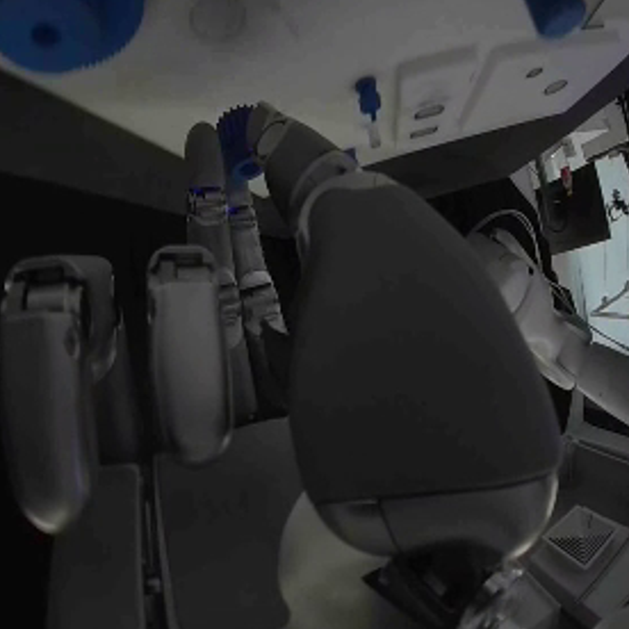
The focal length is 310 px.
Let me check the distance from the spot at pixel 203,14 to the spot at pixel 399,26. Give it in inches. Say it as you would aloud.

Four inches

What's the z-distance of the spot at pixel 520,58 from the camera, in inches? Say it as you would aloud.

Five inches

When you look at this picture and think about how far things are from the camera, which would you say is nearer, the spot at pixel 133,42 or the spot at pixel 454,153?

The spot at pixel 133,42

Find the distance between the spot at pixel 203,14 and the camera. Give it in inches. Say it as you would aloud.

Three inches

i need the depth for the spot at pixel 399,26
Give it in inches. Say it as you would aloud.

Five inches

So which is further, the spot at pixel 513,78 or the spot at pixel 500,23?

The spot at pixel 513,78

